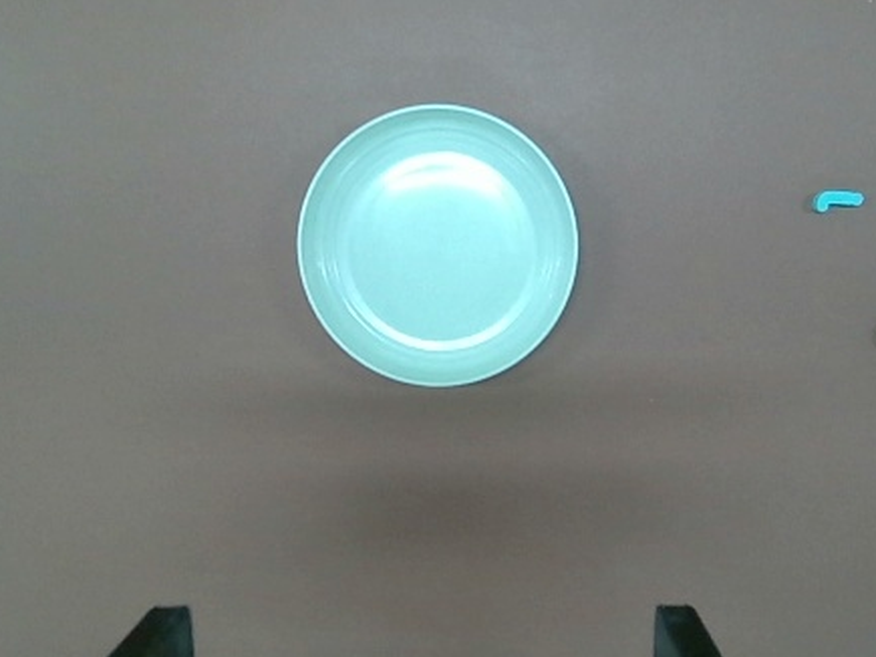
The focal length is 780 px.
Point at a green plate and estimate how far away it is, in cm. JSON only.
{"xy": [435, 242], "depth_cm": 57.1}
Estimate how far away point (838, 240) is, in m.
0.57
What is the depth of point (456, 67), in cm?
55.7
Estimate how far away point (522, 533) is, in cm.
60.4
